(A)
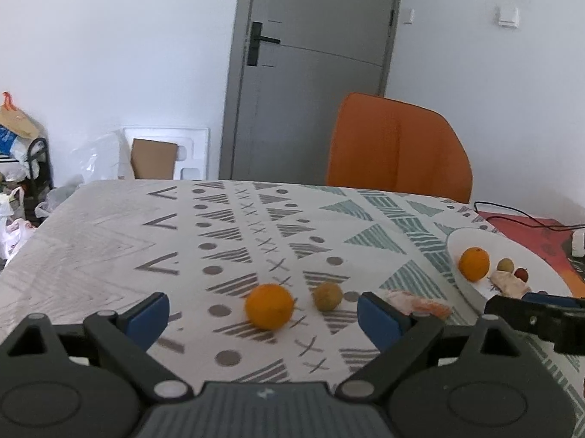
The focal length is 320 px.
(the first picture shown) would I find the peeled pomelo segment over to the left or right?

Right

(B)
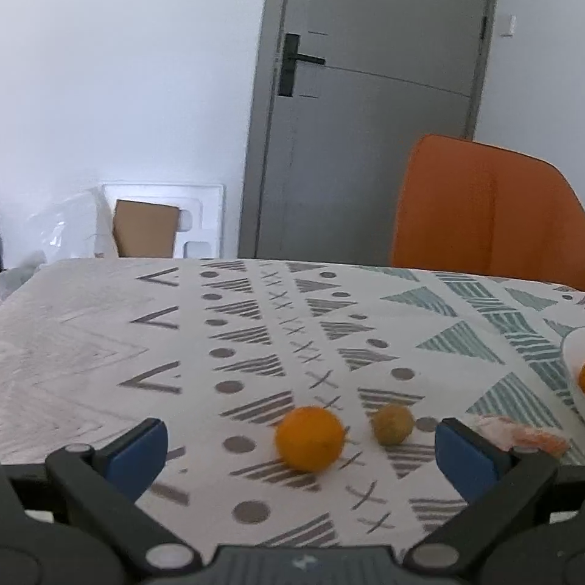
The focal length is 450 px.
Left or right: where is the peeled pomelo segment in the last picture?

Right

